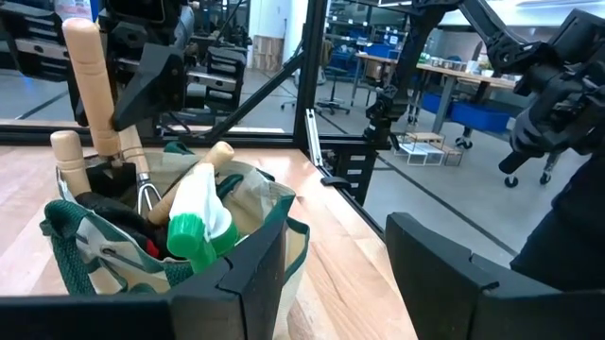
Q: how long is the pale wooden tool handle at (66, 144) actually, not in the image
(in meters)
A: About 0.049 m.
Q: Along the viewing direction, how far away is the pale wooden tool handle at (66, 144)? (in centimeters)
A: About 22.3 cm.
